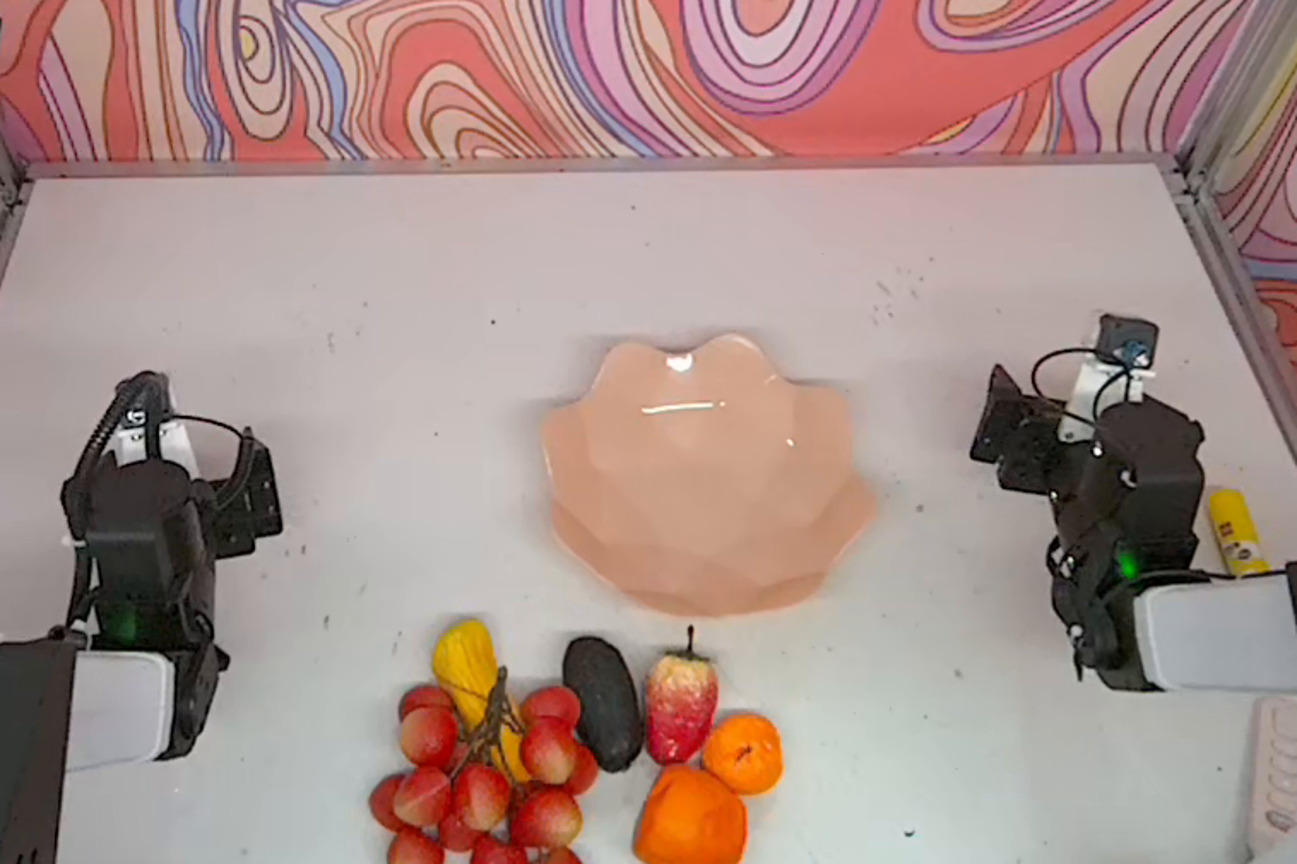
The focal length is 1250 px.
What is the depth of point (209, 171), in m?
1.27
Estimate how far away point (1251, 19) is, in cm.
116.3
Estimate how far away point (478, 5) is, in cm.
115.5
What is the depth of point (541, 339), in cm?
110.6
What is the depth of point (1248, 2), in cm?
114.8
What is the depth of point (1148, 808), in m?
0.87
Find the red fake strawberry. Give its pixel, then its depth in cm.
(681, 690), 85.3 cm
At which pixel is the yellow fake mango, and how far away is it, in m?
(466, 656), 0.871 m
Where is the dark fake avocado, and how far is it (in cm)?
(611, 716), 84.5 cm
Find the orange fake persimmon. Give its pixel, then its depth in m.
(692, 820), 0.783 m
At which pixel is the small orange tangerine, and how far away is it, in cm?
(743, 750), 83.2 cm
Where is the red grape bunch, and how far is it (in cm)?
(457, 789), 79.1 cm
